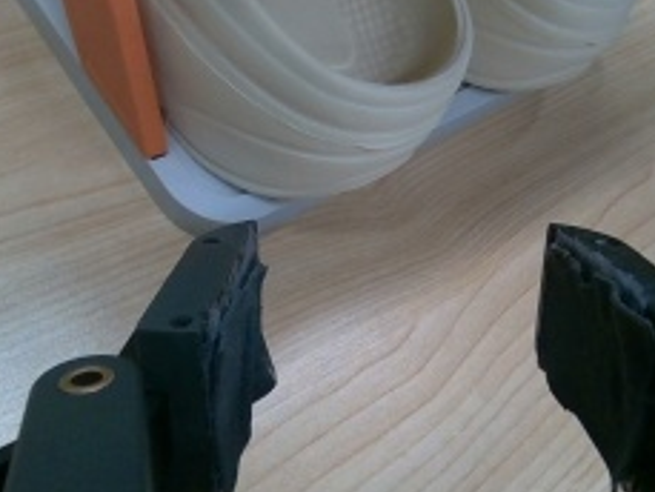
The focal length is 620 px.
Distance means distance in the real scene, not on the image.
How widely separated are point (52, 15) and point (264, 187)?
0.278 ft

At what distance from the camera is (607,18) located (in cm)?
22.0

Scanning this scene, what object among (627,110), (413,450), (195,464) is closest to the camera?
(195,464)

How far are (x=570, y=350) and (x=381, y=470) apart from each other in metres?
0.10

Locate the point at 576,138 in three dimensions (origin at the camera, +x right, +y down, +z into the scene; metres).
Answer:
(0.110, -0.047, 0.273)

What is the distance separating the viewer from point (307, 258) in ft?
0.65

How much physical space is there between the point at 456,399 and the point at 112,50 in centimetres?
14.2

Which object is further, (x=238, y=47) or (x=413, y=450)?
(x=413, y=450)

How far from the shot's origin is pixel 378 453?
0.583ft

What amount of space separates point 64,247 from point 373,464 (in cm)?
10.6

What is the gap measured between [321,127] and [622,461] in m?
0.11

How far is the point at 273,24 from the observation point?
0.15 meters

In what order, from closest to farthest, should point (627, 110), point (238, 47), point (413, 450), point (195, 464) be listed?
point (195, 464), point (238, 47), point (413, 450), point (627, 110)

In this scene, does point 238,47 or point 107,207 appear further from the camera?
point 107,207

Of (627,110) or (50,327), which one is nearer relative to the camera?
(50,327)

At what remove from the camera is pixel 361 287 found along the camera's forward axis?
0.20m

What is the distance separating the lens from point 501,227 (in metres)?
0.23

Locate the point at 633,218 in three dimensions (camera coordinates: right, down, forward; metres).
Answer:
(0.131, -0.012, 0.263)

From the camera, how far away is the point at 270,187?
18.0cm

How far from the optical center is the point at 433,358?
198 mm

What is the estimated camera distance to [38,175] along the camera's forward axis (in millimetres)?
180

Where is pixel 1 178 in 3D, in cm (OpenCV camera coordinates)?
(-9.1, -1.9, 17.6)
